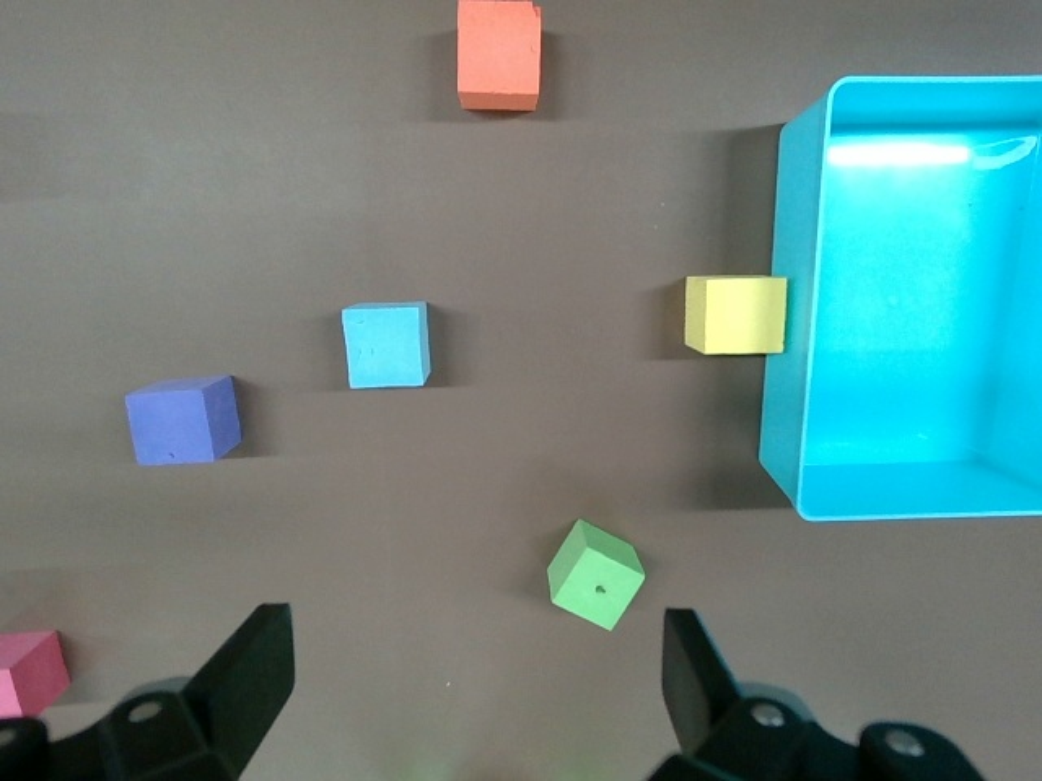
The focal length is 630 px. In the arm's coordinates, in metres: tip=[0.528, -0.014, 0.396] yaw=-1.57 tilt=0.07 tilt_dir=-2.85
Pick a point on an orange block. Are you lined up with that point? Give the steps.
Orange block: pixel (500, 31)
Going straight down, the gripper lands at: (498, 376)
Error right in the picture ≈ 0.007 m
Error up in the picture ≈ 0.258 m
Picture right, in the arm's axes = (cos(yaw), sin(yaw)) = (cos(-1.57), sin(-1.57)) = (0.001, -1.000)
Picture up, in the arm's axes = (-sin(yaw), cos(yaw)) = (1.000, 0.001)
Move = error right × picture right + error up × picture up = 0.007 × (0.001, -1.000) + 0.258 × (1.000, 0.001) = (0.258, -0.007) m
Goal = tip + move = (0.528, -0.014) + (0.258, -0.007) = (0.786, -0.021) m
Distance to move = √(0.258² + (-0.007)²) = 0.258 m
Lined up (within 0.02 m)? 0.258 ≥ 0.02, so no
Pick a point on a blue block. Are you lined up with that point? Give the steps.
Blue block: pixel (183, 418)
Going straight down, the gripper lands at: (498, 376)
Error right in the picture ≈ -0.252 m
Error up in the picture ≈ -0.021 m
Picture right, in the arm's axes = (cos(yaw), sin(yaw)) = (cos(-1.57), sin(-1.57)) = (0.001, -1.000)
Picture up, in the arm's axes = (-sin(yaw), cos(yaw)) = (1.000, 0.001)
Move = error right × picture right + error up × picture up = -0.252 × (0.001, -1.000) + (-0.021) × (1.000, 0.001) = (-0.021, 0.252) m
Goal = tip + move = (0.528, -0.014) + (-0.021, 0.252) = (0.507, 0.238) m
Distance to move = √((-0.021)² + 0.252²) = 0.253 m
Lined up (within 0.02 m)? 0.253 ≥ 0.02, so no
